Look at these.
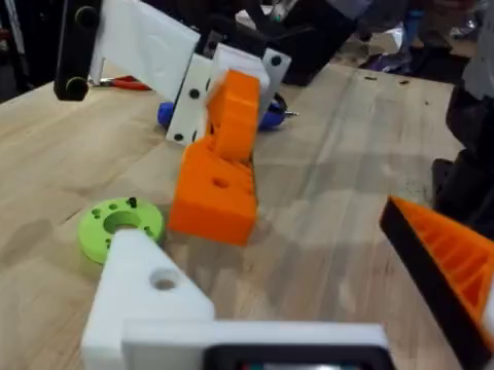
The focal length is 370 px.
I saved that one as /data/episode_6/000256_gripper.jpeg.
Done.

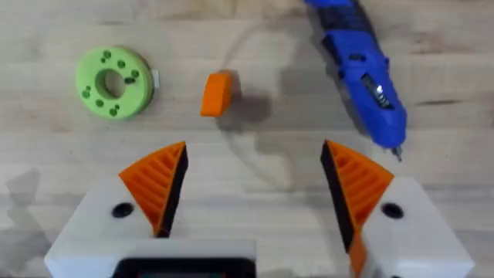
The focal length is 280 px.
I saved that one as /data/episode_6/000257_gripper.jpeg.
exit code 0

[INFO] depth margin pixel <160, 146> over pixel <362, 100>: 6.6 cm.
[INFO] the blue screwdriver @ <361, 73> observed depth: 30.1 cm.
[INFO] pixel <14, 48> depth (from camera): 35.3 cm.
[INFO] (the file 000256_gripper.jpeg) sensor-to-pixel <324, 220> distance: 45.3 cm.
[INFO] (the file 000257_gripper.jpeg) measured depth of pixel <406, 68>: 33.7 cm.
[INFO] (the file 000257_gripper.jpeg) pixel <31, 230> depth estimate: 42.3 cm.
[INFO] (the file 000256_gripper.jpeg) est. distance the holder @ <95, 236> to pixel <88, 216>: 3.4 cm.
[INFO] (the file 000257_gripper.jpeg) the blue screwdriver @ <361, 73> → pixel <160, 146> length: 26.3 cm.
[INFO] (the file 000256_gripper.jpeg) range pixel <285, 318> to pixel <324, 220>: 15.2 cm.
